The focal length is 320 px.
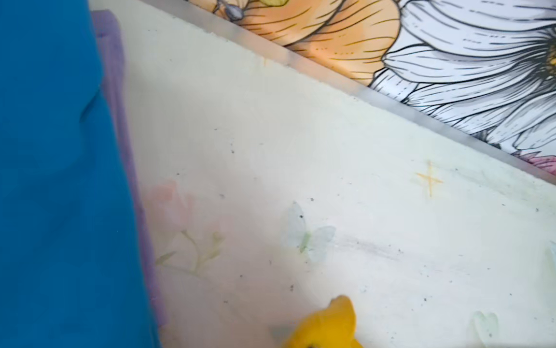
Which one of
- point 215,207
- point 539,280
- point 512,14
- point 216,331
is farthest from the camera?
point 539,280

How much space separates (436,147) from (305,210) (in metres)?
0.17

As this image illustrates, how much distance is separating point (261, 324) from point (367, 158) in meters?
0.15

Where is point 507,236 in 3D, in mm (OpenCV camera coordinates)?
(242, 61, 325)

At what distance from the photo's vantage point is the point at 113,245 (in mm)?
151

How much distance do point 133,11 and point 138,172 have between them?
0.11 m

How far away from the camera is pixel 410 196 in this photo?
11.20 inches

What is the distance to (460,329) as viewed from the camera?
0.870ft

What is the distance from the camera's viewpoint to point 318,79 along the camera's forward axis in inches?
11.67

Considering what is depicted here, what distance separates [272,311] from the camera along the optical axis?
0.683 ft

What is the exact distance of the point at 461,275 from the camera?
0.931ft

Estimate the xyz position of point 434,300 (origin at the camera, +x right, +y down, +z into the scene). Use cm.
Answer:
(13.2, 10.0, 26.2)

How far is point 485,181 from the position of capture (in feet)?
1.10

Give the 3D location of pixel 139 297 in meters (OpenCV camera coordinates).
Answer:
(-0.063, 0.053, 0.153)

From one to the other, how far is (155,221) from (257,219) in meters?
0.06

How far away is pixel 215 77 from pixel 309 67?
98 millimetres

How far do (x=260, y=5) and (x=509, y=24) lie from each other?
19.5cm

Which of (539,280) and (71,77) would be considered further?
(539,280)

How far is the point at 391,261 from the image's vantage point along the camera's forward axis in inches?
10.10

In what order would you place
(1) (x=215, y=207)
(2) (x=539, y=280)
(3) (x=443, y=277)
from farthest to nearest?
1. (2) (x=539, y=280)
2. (3) (x=443, y=277)
3. (1) (x=215, y=207)

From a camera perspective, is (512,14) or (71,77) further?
(512,14)

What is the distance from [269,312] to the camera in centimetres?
20.7

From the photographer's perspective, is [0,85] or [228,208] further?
[228,208]
